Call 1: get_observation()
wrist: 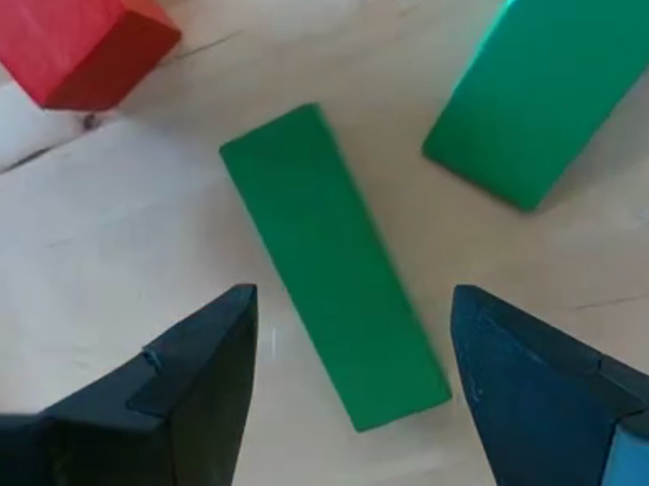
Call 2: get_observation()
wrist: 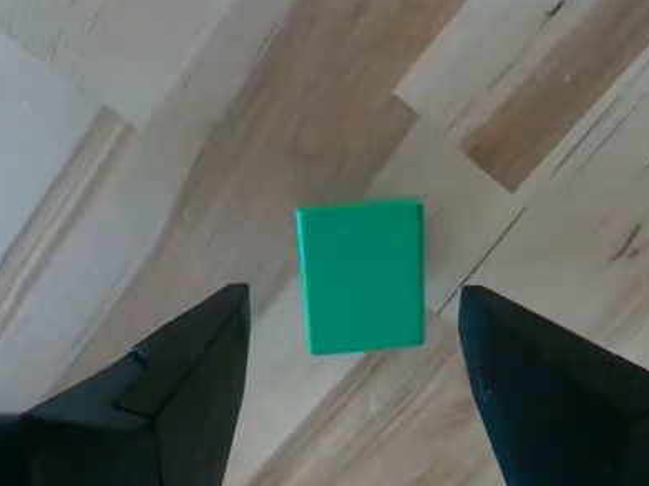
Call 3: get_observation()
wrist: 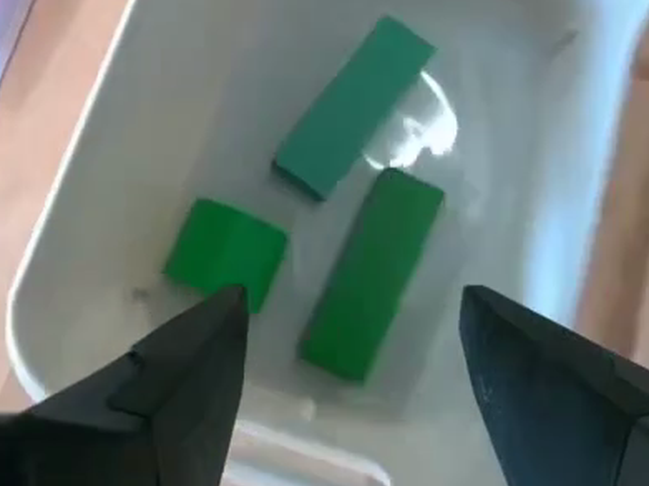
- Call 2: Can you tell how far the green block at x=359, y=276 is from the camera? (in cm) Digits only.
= 13.1
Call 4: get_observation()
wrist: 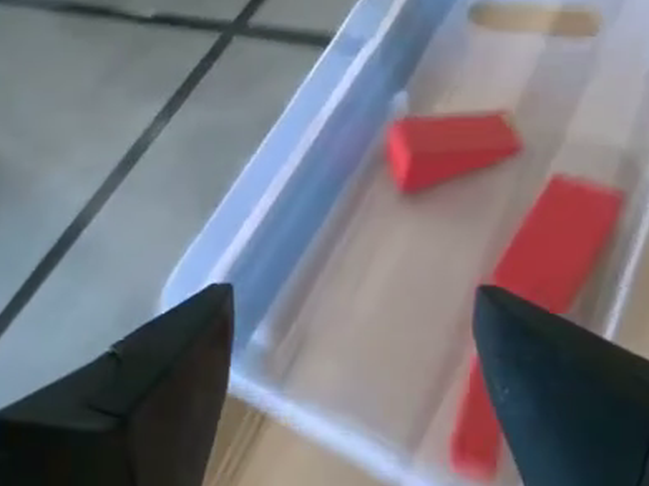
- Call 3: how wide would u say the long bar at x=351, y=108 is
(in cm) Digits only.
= 2.5
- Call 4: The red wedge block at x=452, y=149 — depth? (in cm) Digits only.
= 26.1
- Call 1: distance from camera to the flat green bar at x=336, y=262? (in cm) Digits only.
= 12.4
